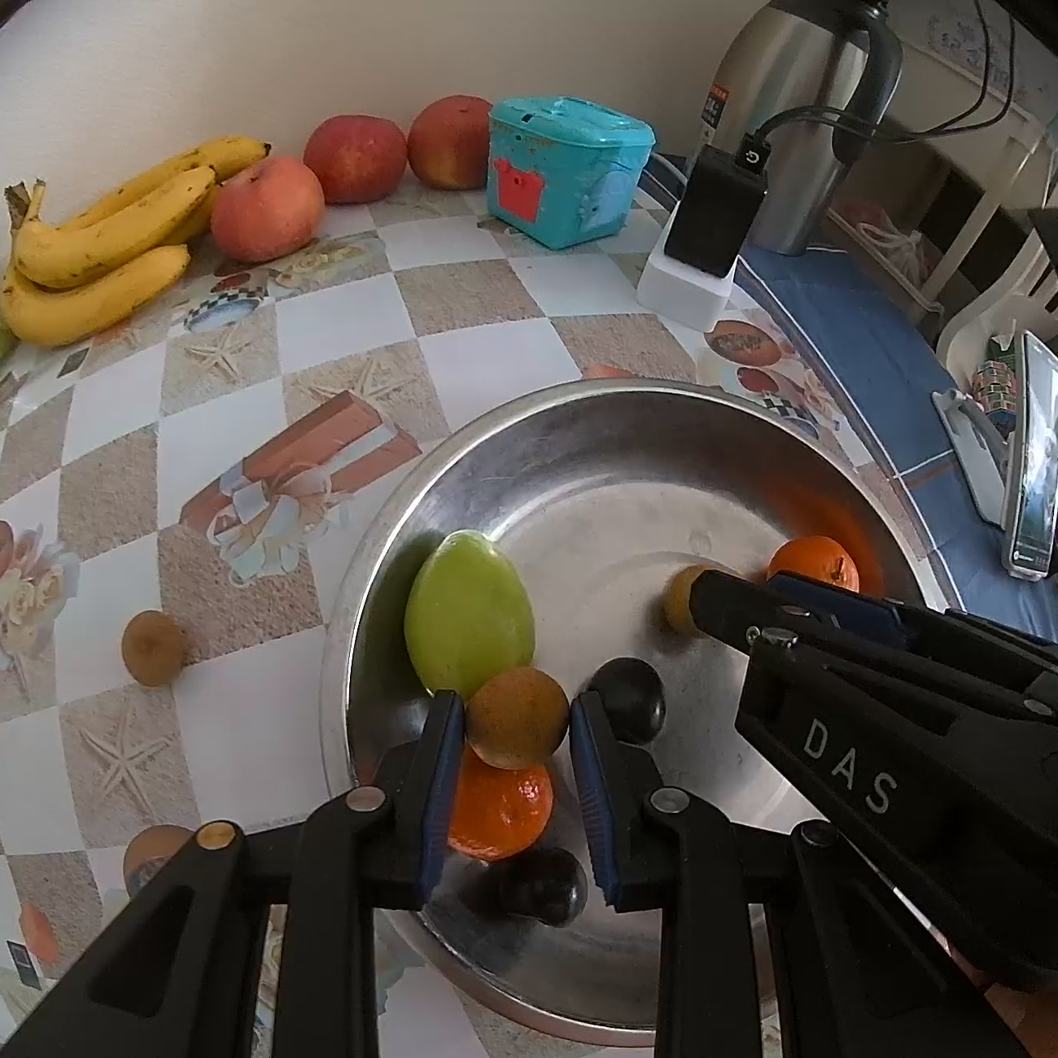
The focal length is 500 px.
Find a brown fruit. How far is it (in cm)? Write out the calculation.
Position in the image: (518, 719)
Edges: (517, 666), (517, 770)
Size in pixels = 770 - 666 = 104 px
Physical size ≈ 2.6 cm
Distance = focal length * physical size / size in pixels = 500 * 2.6 / 104 = 12.5 cm
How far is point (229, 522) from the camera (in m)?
0.178
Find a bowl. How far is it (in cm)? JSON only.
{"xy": [583, 406], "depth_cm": 17.5}
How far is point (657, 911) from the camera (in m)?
0.140
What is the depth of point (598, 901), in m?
0.141
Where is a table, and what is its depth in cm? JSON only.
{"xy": [340, 325], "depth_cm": 21.9}
